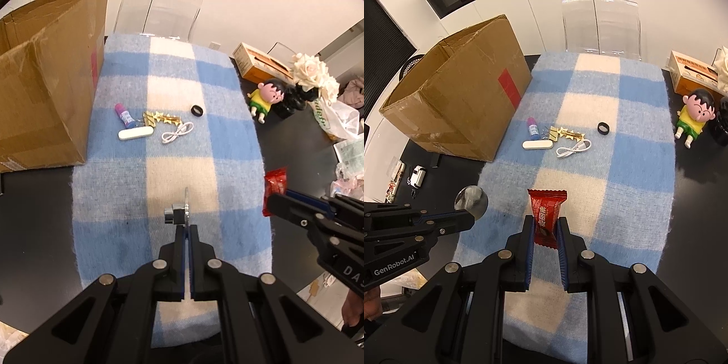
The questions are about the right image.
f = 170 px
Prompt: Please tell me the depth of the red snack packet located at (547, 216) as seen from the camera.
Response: Its depth is about 11.7 centimetres.

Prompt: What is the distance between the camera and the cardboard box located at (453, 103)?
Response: It's roughly 22.4 centimetres from the lens.

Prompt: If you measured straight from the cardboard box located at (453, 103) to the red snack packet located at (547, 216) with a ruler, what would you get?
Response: roughly 23.3 centimetres

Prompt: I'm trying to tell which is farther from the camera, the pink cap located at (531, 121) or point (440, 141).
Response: Farther: the pink cap located at (531, 121)

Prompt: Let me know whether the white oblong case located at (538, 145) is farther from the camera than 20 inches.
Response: no

